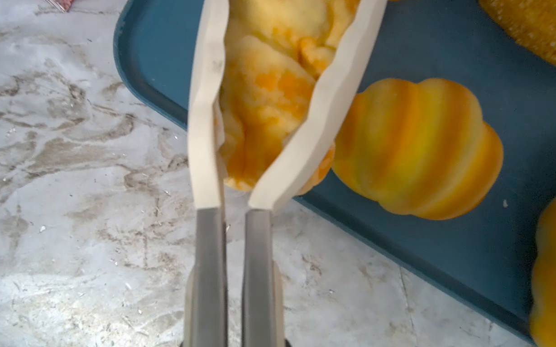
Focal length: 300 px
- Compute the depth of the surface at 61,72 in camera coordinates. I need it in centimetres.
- 17.3 cm.
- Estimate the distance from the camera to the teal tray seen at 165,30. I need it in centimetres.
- 18.1 cm.
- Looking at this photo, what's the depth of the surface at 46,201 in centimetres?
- 16.9 cm.
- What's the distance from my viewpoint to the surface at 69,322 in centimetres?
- 16.8 cm.
